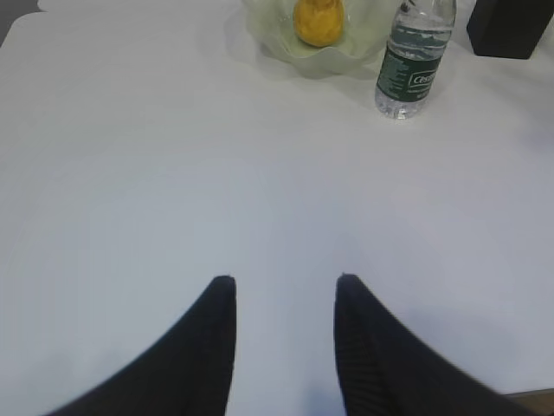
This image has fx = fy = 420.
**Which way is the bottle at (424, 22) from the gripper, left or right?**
right

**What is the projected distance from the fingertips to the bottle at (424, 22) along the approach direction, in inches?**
13.5

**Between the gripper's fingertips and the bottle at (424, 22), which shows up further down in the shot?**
the gripper's fingertips

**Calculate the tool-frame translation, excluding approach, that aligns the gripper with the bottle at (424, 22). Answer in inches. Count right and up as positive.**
[5.4, 3.1]

